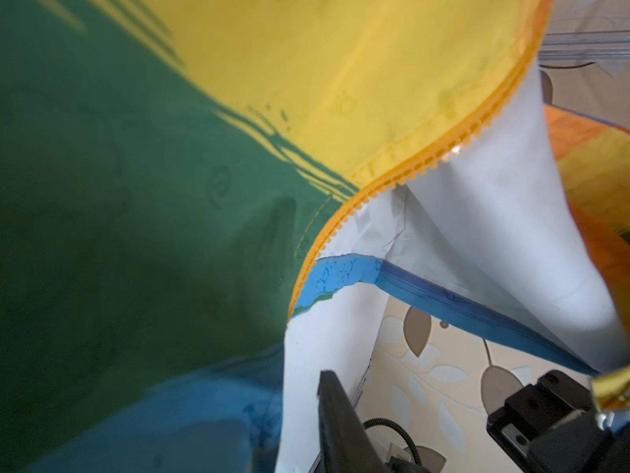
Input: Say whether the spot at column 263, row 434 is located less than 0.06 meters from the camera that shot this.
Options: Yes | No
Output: No
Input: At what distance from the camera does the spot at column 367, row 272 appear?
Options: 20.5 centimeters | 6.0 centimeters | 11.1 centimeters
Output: 20.5 centimeters
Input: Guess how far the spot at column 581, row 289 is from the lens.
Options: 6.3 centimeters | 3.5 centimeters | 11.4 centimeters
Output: 11.4 centimeters
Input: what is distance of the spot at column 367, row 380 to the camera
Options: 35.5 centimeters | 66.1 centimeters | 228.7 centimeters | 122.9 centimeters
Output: 66.1 centimeters
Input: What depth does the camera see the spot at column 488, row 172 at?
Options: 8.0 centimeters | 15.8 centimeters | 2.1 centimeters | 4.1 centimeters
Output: 8.0 centimeters
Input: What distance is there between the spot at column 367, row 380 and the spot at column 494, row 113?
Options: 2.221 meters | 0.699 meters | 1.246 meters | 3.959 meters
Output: 0.699 meters
